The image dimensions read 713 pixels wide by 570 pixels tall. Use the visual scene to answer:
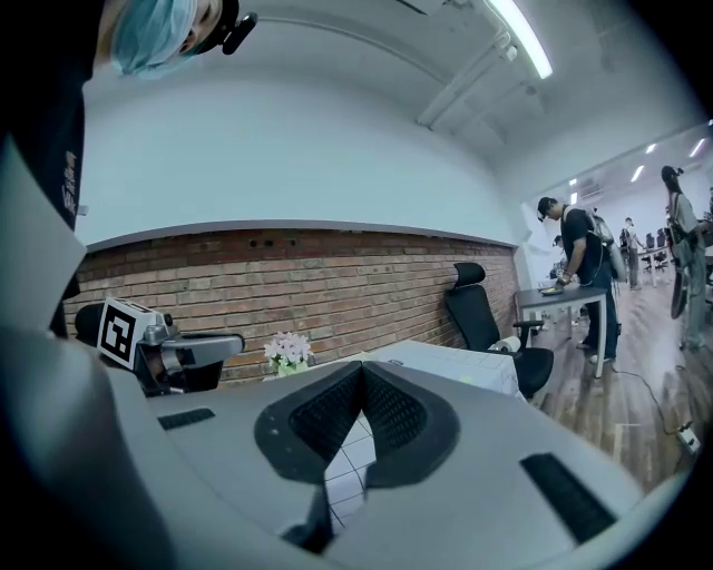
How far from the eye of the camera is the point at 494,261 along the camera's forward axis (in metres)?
1.714

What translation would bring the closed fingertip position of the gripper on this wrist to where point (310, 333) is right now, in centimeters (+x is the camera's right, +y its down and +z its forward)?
(-23.3, 19.9, 67.3)

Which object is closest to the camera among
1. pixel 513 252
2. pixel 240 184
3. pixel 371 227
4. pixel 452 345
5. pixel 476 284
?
pixel 240 184

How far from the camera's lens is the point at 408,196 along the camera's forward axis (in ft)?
3.365

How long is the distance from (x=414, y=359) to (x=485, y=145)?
10.577ft

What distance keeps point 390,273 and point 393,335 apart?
0.380 metres

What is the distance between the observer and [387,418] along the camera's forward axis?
0.229ft

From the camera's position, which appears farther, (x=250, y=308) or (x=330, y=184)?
(x=330, y=184)

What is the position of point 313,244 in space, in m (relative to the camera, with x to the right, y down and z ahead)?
(-0.244, -0.196, 0.861)

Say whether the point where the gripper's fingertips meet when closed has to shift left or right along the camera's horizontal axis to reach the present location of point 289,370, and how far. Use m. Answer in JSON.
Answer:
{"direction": "left", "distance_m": 0.263}

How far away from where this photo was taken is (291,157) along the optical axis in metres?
0.730

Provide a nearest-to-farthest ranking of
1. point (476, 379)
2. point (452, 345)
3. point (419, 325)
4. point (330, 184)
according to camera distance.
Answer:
point (476, 379) → point (330, 184) → point (419, 325) → point (452, 345)

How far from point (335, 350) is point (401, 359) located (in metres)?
0.327

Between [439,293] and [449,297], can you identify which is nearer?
[449,297]

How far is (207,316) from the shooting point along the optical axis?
59.7cm

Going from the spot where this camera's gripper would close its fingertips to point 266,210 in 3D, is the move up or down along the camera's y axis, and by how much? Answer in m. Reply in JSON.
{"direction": "up", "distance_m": 0.361}

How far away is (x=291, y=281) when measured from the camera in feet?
2.576

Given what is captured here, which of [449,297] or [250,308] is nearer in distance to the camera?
[250,308]

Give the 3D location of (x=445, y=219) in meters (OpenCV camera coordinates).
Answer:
(0.645, -0.468, 1.158)

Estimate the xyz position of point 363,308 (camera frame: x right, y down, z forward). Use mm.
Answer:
(22, 151, 917)

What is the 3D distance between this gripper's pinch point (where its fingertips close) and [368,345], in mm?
841

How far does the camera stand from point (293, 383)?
69 mm

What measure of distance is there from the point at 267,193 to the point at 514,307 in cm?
291.1

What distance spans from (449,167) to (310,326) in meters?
1.889

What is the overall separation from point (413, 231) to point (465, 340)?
32.15 inches

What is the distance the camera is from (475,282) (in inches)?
45.86

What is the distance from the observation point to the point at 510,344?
2.981ft
